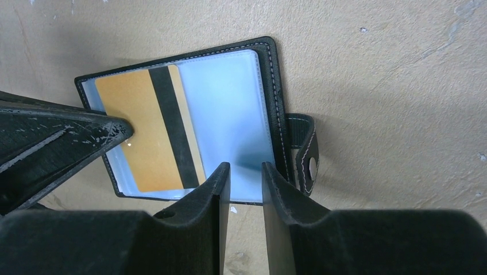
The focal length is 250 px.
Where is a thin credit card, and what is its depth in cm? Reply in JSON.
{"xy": [142, 97], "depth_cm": 16.1}
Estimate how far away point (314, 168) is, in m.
0.128
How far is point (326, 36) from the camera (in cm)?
11.7
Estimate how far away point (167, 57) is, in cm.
15.2
